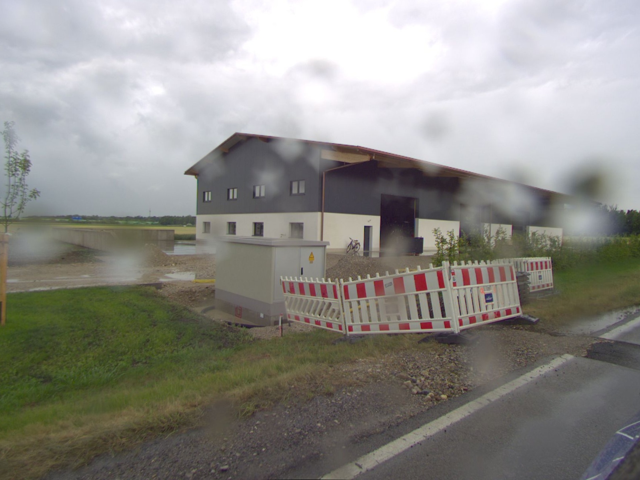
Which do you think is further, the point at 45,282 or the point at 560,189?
the point at 560,189

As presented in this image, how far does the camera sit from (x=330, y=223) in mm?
31548

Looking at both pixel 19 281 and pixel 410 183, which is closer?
pixel 19 281

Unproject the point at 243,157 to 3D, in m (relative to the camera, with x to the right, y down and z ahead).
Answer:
(-7.56, -7.82, 38.99)

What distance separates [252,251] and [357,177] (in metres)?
23.6

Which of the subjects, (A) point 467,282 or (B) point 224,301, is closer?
(A) point 467,282

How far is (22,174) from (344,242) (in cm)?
2614

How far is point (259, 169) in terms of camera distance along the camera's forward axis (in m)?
36.9

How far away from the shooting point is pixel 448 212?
43.3 m

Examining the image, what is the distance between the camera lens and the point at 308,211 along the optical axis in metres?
31.6

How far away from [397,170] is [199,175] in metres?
23.5

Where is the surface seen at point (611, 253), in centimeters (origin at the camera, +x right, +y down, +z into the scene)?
(1769, 77, 2464)

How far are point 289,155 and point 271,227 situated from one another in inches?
252

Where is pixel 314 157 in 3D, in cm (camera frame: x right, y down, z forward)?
(-46, -626, 3108)

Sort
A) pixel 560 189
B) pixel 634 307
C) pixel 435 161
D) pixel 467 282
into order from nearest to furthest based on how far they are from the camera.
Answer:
pixel 467 282 → pixel 634 307 → pixel 435 161 → pixel 560 189

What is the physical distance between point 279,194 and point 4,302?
86.2 ft

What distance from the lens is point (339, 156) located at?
29.1 m

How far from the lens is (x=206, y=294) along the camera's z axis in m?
13.2

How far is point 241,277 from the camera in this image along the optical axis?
37.4ft

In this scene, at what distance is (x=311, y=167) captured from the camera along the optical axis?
31.3 metres

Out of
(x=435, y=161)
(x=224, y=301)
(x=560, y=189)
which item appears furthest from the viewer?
(x=560, y=189)

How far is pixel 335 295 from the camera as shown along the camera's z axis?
7366 mm

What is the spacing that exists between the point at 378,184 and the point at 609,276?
66.9 feet
